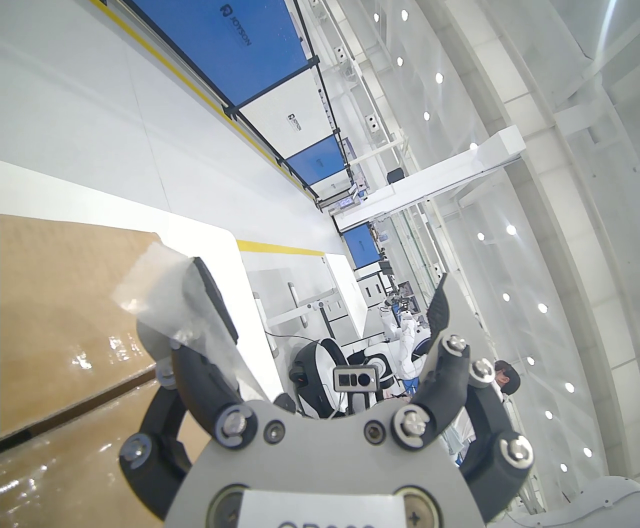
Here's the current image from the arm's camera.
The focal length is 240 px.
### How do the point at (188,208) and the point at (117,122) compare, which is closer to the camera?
The point at (117,122)

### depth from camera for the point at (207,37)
6.0 feet

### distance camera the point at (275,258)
8.5 feet

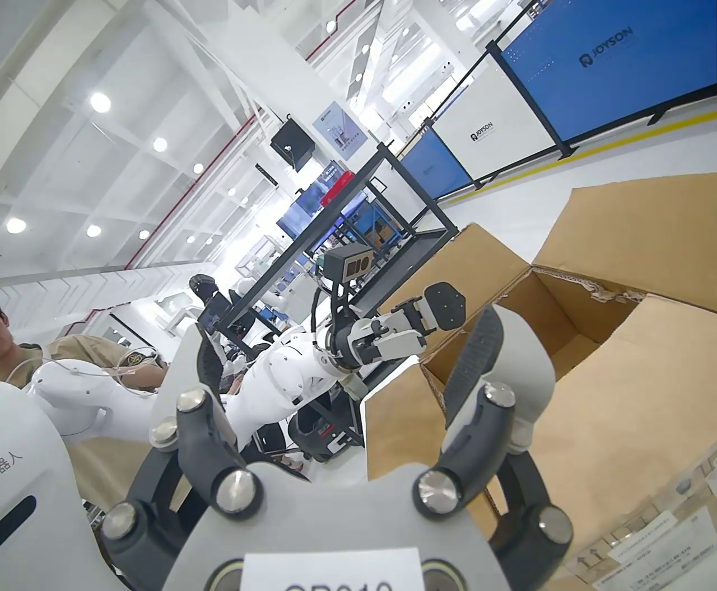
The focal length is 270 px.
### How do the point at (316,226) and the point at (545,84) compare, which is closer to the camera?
The point at (316,226)

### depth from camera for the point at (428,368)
1.5 feet

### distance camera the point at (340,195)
2.7 feet

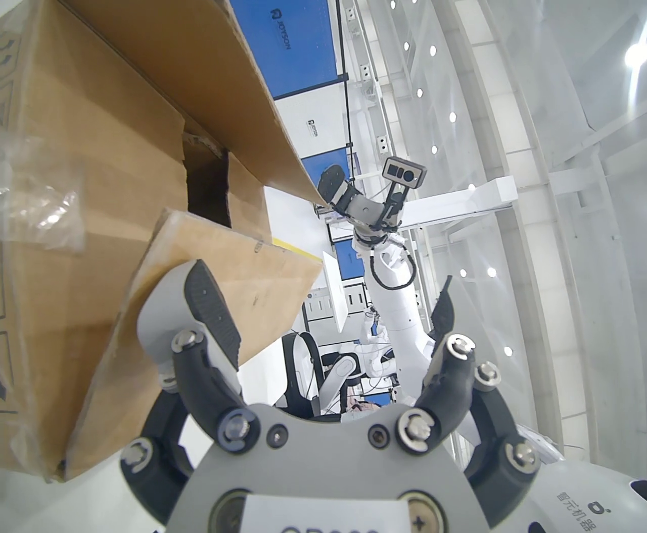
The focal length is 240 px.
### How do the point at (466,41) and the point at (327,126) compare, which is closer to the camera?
The point at (327,126)

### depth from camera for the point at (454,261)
31.7 feet

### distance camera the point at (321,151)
13.3 feet

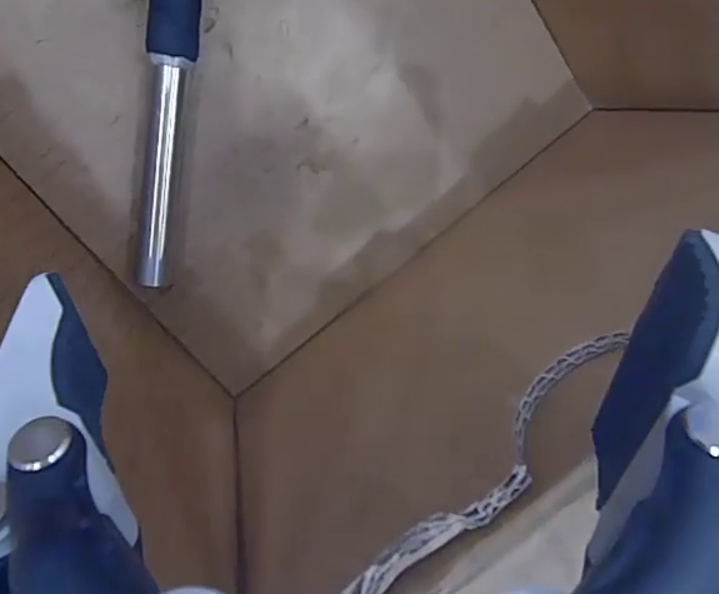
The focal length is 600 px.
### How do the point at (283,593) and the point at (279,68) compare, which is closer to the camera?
The point at (283,593)

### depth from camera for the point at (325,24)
0.8 feet

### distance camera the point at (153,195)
0.8 feet

